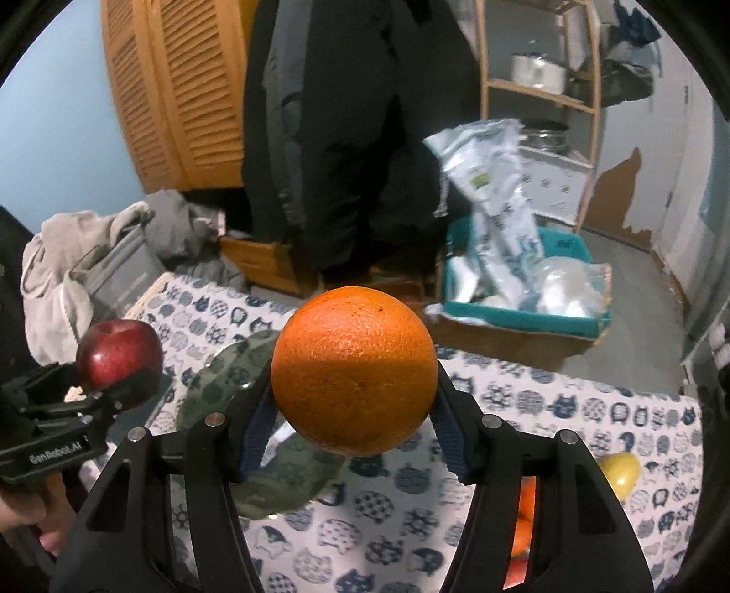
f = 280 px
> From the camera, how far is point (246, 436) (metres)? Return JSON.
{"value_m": 0.068}
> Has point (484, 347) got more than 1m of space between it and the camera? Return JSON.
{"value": false}
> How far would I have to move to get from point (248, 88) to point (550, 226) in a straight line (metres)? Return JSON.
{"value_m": 0.785}
